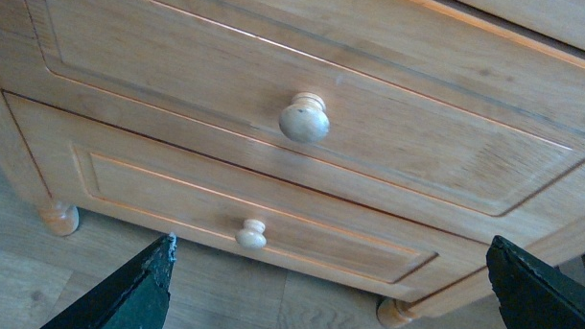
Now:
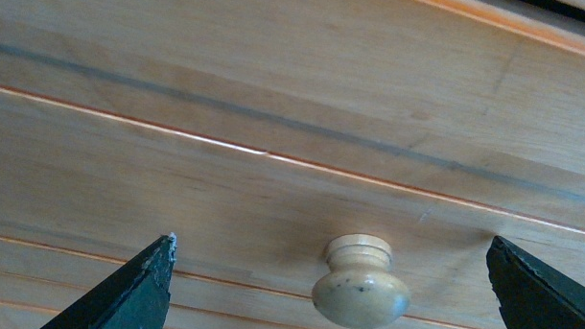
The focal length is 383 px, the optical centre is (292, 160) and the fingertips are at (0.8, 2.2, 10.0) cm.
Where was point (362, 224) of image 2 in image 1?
[308, 85]
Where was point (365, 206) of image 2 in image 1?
[308, 72]
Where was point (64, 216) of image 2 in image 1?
[152, 75]
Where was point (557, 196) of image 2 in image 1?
[399, 69]
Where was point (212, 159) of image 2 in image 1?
[233, 39]
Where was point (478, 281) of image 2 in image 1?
[376, 133]
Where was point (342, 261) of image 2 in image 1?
[295, 102]
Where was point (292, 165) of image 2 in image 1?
[271, 44]
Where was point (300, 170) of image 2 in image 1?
[274, 47]
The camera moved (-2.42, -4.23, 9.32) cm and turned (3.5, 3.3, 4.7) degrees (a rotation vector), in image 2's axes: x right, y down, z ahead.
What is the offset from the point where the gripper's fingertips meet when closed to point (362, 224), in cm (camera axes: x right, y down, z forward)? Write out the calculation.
In image 1: (308, 85)
Lens distortion: small
With the camera's turn undone = (308, 85) rotated by (-3.5, -3.3, -4.7) degrees = (281, 109)
Disparity in y = 109 - 224 = -115 px
Pixels from centre = 109 - 160 = -51 px
Depth = (focal length * move down - pixels from centre * move ahead) / disparity = (383 * (-4.23) - (-51) * 9.32) / (-115) = (-1620.09 - (-475.32)) / (-115) = -1144.77 / (-115) = 10.0 cm
Right of the camera = (x - centre x) * depth / focal length = (362 - 292) * 10.0 / 383 = 1.8 cm
Down from the camera = (y - centre y) * depth / focal length = (224 - 160) * 10.0 / 383 = 1.7 cm
Offset = (right, down, depth) - fingertips = (1.8, 1.7, 10.0) - (0.8, 2.2, 10.0) = (1.0, -0.5, 0.0) cm
Between the fingers? yes
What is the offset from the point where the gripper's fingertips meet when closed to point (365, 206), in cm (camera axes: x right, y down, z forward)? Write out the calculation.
In image 1: (308, 72)
Lens distortion: small
With the camera's turn undone = (308, 72) rotated by (-3.5, -3.3, -4.7) degrees = (280, 96)
Disparity in y = 96 - 206 = -110 px
Pixels from centre = 96 - 160 = -64 px
Depth = (focal length * move down - pixels from centre * move ahead) / disparity = (383 * (-4.23) - (-64) * 9.32) / (-110) = (-1620.09 - (-596.48)) / (-110) = -1023.61 / (-110) = 9.3 cm
Right of the camera = (x - centre x) * depth / focal length = (365 - 292) * 9.3 / 383 = 1.8 cm
Down from the camera = (y - centre y) * depth / focal length = (206 - 160) * 9.3 / 383 = 1.1 cm
Offset = (right, down, depth) - fingertips = (1.8, 1.1, 9.3) - (0.8, 2.2, 10.0) = (1.0, -1.1, -0.7) cm
Between the fingers? maybe
